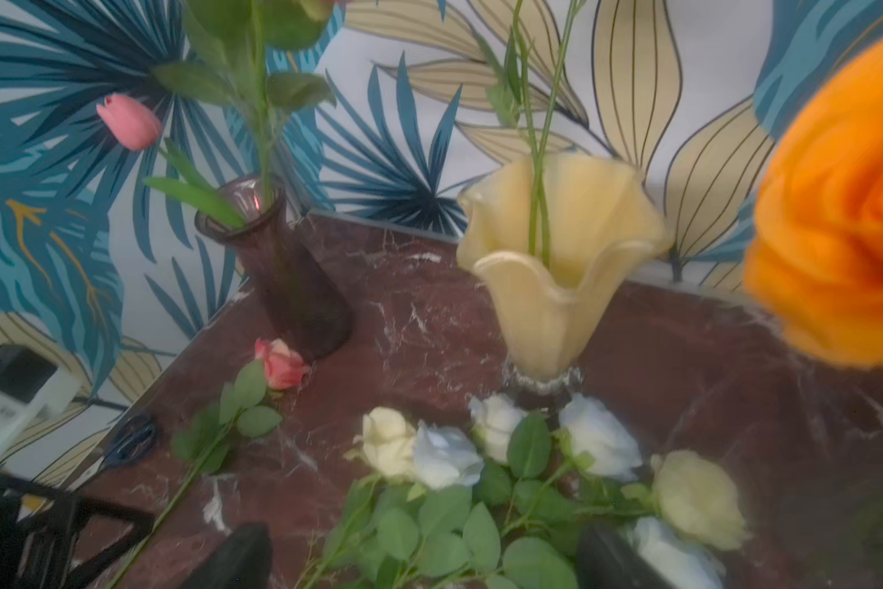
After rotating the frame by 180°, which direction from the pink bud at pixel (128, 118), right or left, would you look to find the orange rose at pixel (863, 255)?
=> left
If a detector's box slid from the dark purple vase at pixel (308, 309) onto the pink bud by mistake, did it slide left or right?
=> left
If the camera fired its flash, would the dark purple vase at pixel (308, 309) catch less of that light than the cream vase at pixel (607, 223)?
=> yes
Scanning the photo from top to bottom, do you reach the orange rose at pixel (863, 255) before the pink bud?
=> no
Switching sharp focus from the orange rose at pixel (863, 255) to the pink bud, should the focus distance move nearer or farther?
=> farther
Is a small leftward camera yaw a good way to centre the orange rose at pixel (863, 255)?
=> no
